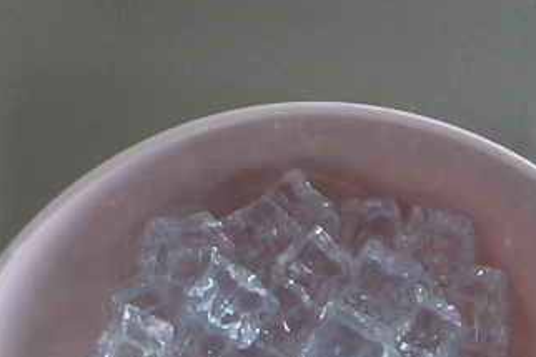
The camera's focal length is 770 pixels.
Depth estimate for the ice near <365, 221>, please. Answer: 25.0cm.
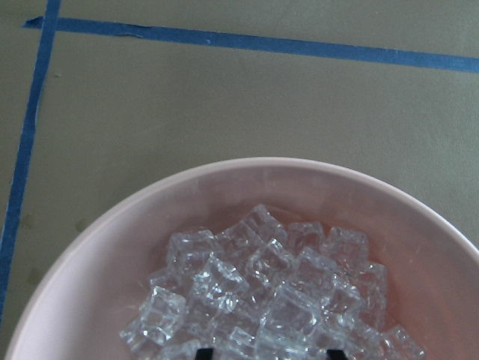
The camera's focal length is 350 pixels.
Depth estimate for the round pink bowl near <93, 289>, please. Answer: 15.7cm.
